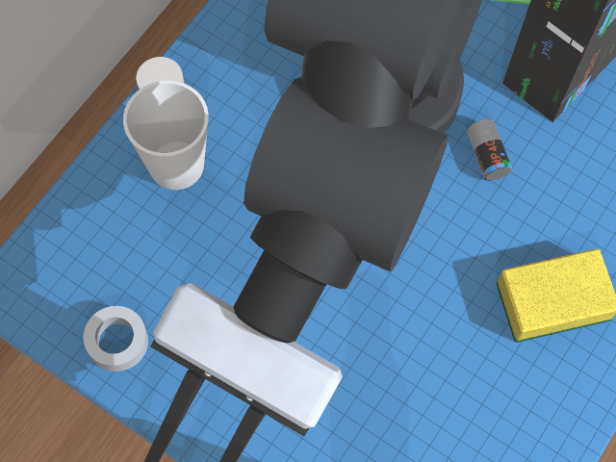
(1) Along the viewing direction, how far away is pixel (522, 74) in millimetres?
Solution: 1023 mm
(2) How far back from the lens is the cup at (167, 130) in millimetres?
Solution: 1013 mm
(3) camera to the battery at (489, 149) longer than camera to pixel (124, 85)?
Solution: no
(4) Distance from the battery at (489, 149) to the sponge at (556, 295) in millimetres?
Solution: 147 mm
(5) What's the distance from my viewpoint to the sponge at (556, 295) in millimetres?
Solution: 947 mm
(6) What's the 3D distance pixel (251, 223) to the cup at (167, 130) in millimetres?
Solution: 113 mm
(7) What's the camera depth reading for pixel (577, 39) in millimetres?
Solution: 923 mm
